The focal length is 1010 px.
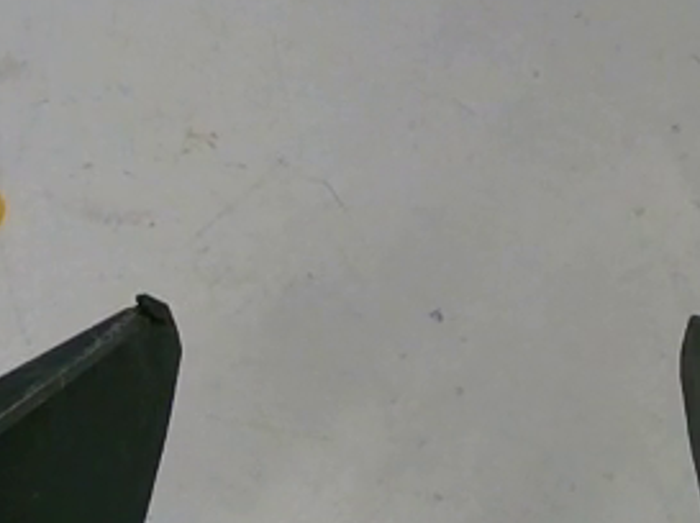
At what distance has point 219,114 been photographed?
0.44m

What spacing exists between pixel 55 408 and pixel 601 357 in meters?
0.29

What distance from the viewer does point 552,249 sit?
39.6 cm

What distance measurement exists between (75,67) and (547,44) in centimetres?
20.7

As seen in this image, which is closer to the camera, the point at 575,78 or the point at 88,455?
the point at 88,455

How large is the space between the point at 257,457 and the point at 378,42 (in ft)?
0.62

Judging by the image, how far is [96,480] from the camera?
4.92 inches

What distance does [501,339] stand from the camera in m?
0.38

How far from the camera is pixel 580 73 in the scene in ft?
1.41

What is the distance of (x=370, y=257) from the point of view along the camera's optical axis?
0.40 metres

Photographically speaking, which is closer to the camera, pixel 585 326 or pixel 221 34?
pixel 585 326

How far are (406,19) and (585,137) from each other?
3.89 inches

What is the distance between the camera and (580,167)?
1.347ft

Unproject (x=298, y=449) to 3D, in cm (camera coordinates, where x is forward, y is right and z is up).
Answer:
(37.2, -1.8, -6.8)

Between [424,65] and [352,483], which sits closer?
[352,483]

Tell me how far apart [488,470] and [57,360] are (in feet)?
0.85

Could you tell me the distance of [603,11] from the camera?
44.3cm

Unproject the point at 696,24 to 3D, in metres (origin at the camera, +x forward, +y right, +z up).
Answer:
(0.436, 0.156, 0.107)

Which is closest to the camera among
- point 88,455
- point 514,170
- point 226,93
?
point 88,455

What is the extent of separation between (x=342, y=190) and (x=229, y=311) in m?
0.07

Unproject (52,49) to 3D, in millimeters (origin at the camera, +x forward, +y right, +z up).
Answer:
(457, -130, 94)

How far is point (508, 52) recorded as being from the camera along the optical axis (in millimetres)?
437

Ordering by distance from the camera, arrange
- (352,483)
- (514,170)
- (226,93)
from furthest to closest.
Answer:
(226,93) → (514,170) → (352,483)
